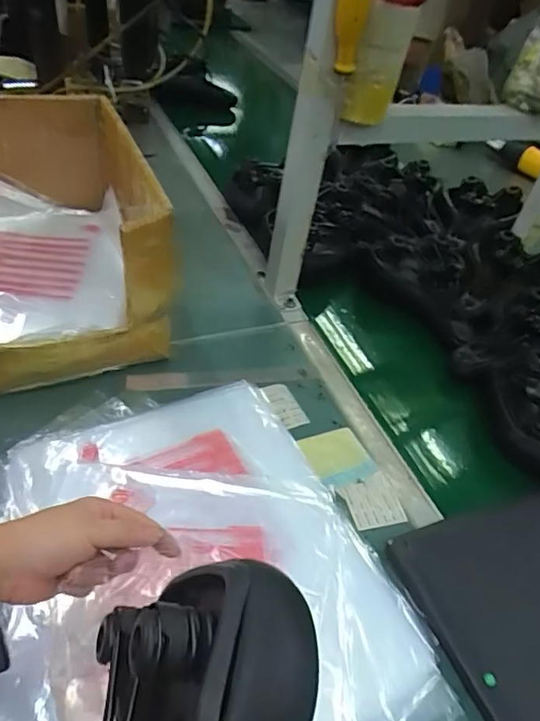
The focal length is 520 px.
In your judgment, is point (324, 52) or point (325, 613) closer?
point (325, 613)

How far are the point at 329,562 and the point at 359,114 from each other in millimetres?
528

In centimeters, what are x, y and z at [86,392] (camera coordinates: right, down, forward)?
(-24.0, 4.3, 67.8)

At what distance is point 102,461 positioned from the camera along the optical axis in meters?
0.61

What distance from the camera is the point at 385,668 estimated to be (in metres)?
0.49

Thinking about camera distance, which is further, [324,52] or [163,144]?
[163,144]

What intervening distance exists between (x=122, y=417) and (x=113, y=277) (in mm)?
251

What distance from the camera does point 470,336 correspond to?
2.631 ft

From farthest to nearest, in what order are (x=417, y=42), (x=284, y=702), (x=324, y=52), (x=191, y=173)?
1. (x=417, y=42)
2. (x=191, y=173)
3. (x=324, y=52)
4. (x=284, y=702)

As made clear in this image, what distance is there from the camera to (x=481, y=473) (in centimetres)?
78.3

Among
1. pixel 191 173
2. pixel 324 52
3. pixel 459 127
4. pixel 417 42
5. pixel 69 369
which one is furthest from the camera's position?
pixel 417 42

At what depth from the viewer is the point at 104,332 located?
63.6 centimetres

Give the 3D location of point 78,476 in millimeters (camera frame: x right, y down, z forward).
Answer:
(-215, 130, 582)

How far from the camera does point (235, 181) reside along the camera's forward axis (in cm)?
102.5

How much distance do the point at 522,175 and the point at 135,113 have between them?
36.73 inches

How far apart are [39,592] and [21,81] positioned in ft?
3.41

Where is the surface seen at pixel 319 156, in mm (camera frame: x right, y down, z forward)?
(64, -265, 679)

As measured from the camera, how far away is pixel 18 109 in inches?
28.66

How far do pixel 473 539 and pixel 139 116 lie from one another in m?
1.06

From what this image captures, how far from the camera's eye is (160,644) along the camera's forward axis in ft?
0.94

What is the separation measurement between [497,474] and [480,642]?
31.1cm

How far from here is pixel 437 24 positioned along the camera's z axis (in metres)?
1.40

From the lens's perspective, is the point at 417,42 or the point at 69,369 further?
the point at 417,42
